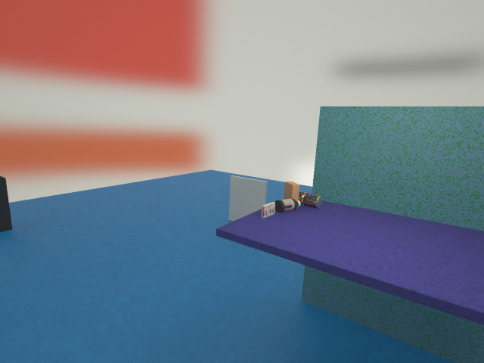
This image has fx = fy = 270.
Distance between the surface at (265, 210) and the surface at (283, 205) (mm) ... 101
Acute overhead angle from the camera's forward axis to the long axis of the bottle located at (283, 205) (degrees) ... 59
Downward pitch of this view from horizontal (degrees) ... 12
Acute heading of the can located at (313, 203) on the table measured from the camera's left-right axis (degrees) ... 37
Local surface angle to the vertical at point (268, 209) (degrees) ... 1
